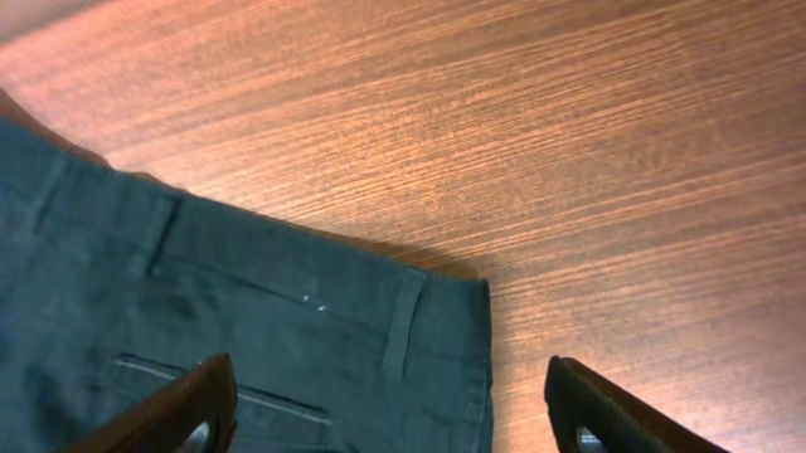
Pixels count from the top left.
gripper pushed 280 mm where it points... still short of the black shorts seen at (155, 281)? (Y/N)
N
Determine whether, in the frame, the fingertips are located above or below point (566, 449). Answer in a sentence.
In the frame, the fingertips are above point (566, 449).
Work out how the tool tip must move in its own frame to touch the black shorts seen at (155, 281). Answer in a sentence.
The fingertips will meet the black shorts seen at (155, 281) after a gripper-frame move of 0.142 m left, 0.056 m down and 0.128 m forward.
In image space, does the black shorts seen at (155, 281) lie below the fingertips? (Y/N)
N.
